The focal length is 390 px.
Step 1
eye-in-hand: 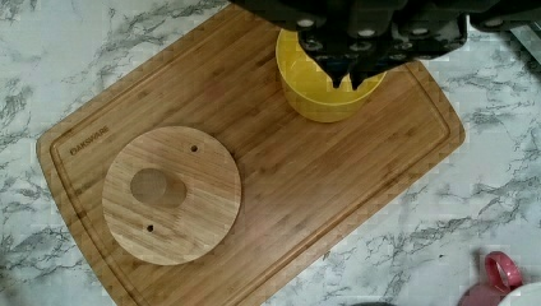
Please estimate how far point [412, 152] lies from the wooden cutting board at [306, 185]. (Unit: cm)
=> 12.4 centimeters
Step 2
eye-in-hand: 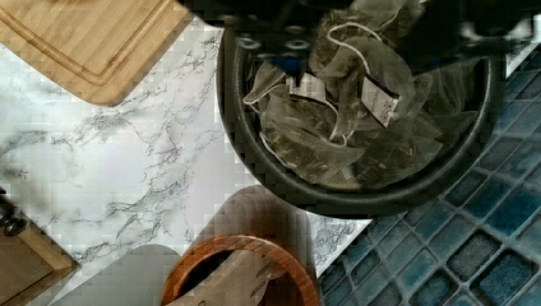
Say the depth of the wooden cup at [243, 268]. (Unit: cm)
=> 25.6 centimeters
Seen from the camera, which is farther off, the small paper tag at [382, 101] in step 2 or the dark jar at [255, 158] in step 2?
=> The dark jar
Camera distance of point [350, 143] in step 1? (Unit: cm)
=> 44.0 centimeters
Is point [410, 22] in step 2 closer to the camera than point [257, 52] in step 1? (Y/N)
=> Y
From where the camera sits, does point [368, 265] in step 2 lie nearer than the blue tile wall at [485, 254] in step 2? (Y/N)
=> N
